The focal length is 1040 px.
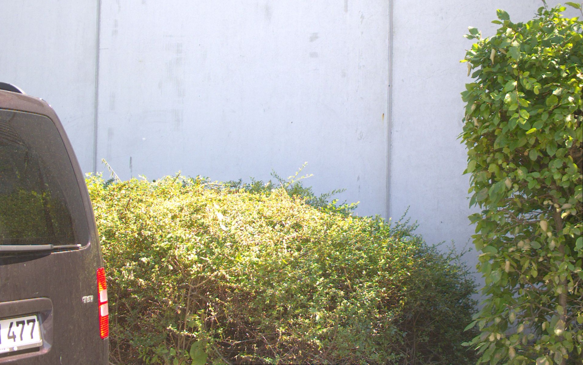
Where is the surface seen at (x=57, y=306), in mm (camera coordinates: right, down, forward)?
(-904, 493, 4052)

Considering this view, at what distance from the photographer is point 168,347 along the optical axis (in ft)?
16.8

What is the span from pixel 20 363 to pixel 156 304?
4.25 feet

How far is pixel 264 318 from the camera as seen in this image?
4905 millimetres

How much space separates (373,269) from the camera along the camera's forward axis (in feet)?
17.1

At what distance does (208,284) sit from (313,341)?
58cm

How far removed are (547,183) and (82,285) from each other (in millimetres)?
2075

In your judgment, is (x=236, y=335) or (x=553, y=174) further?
(x=236, y=335)

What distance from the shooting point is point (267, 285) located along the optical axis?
499cm

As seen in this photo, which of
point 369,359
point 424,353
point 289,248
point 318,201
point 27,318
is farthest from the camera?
point 318,201

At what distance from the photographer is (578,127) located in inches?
171

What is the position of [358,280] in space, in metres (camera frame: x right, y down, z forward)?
(0.34, 0.50, 5.14)

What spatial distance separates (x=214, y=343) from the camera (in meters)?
5.09

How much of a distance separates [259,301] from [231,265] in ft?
0.76

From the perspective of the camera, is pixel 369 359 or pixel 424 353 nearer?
pixel 369 359

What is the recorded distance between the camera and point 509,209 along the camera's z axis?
442 cm

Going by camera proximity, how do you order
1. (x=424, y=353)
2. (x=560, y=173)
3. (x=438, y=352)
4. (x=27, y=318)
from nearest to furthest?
(x=27, y=318) → (x=560, y=173) → (x=424, y=353) → (x=438, y=352)

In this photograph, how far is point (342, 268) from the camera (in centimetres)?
529

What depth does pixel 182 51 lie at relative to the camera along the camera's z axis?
8488 mm

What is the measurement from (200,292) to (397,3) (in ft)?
10.5

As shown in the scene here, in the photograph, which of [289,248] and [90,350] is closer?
[90,350]

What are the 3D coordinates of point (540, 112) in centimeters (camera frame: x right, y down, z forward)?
(106, -28, 440)

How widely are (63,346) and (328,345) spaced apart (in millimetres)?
1416
